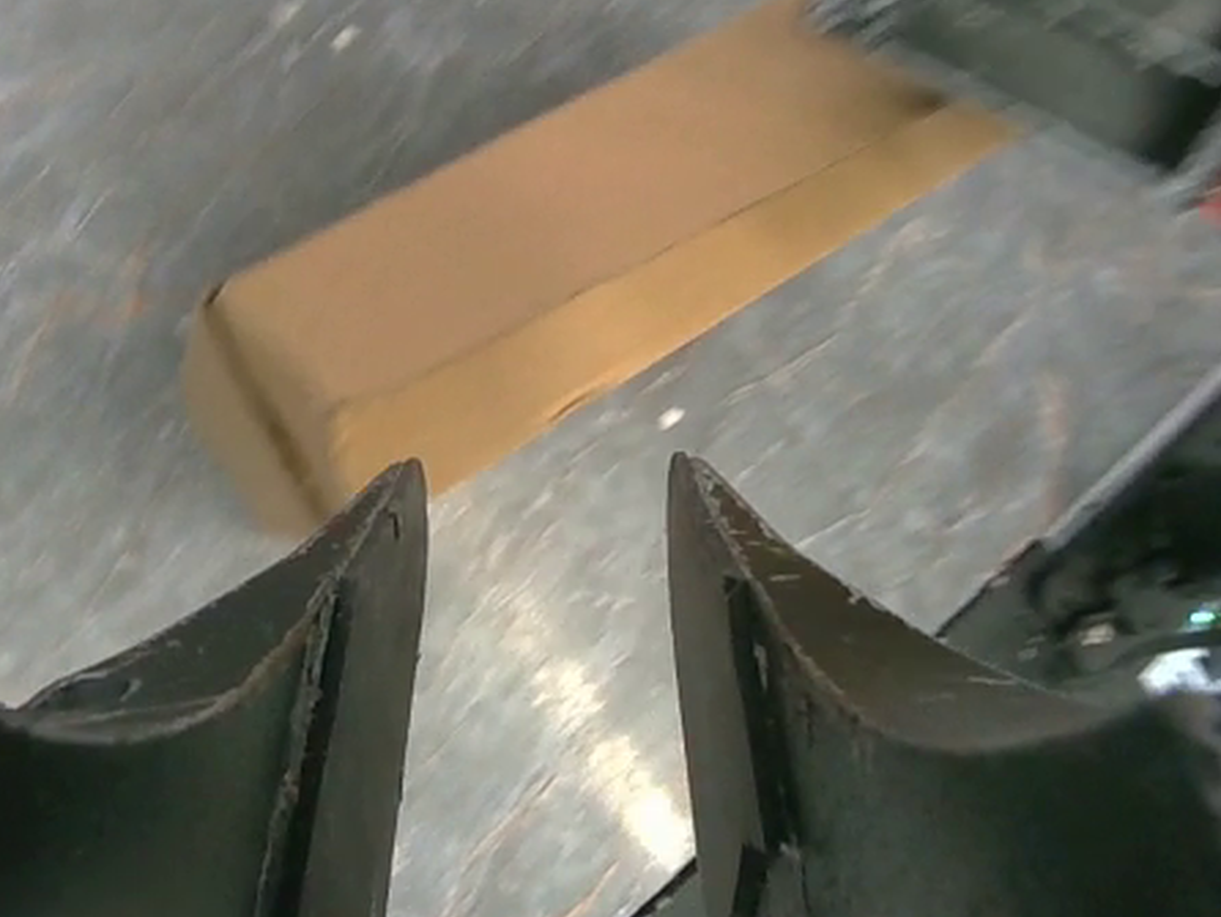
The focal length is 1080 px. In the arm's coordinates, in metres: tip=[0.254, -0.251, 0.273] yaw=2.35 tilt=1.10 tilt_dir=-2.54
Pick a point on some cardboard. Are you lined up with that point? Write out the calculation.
Cardboard: at (436, 327)
Where the gripper would land if lowered vertically: (307, 533)
Offset right in the picture: about -0.003 m
Offset up in the picture: about 0.033 m
Picture right, in the arm's axes = (cos(yaw), sin(yaw)) = (cos(2.35), sin(2.35)) = (-0.703, 0.711)
Picture up, in the arm's axes = (-sin(yaw), cos(yaw)) = (-0.711, -0.703)
Move = offset right * picture right + offset up * picture up = -0.003 * (-0.703, 0.711) + 0.033 * (-0.711, -0.703) = (-0.021, -0.025) m
Target = tip + move = (0.254, -0.251) + (-0.021, -0.025) = (0.233, -0.276) m
Length of the move = sqrt((-0.021)^2 + (-0.025)^2) = 0.033 m
Lined up (within 0.02 m)? 0.033 >= 0.02, so no
